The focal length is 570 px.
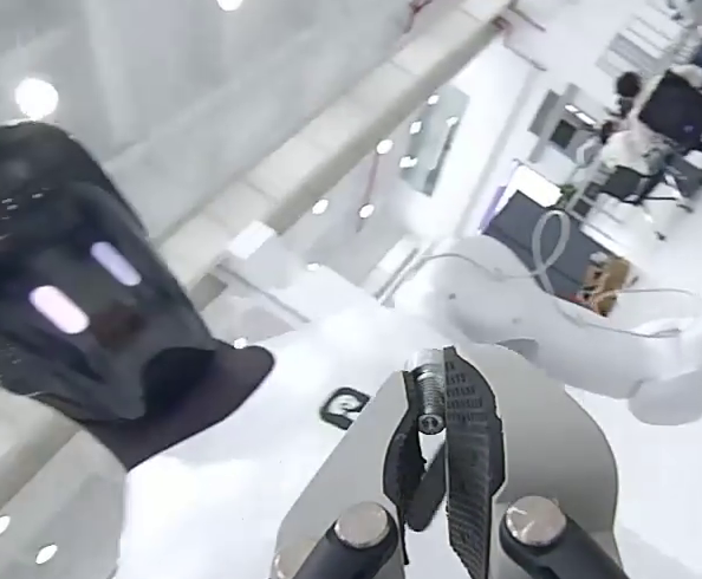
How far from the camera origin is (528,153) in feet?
20.681

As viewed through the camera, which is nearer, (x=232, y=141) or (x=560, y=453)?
(x=560, y=453)

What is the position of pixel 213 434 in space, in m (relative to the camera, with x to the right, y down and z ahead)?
(-0.098, 0.101, 0.407)

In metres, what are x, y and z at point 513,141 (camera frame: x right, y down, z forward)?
(1.751, -1.673, 6.527)

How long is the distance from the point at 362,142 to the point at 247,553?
20.006ft

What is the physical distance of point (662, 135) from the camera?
3.475 meters

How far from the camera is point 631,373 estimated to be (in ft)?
1.859

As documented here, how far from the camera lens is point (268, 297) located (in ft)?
17.378

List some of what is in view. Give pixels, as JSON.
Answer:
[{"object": "small threaded bolt", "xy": [429, 397]}]

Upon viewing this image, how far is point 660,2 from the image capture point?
5.450 metres

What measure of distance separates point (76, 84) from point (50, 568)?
3.973 meters

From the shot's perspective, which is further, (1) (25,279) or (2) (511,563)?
(1) (25,279)

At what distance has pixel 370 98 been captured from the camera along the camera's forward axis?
6333mm

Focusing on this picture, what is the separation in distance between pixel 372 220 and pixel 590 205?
9.847 feet

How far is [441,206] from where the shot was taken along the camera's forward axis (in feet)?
22.584

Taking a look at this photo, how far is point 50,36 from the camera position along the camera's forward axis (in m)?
3.899

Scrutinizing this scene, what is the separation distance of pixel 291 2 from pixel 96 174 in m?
5.514

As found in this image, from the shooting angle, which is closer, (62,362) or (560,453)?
(560,453)
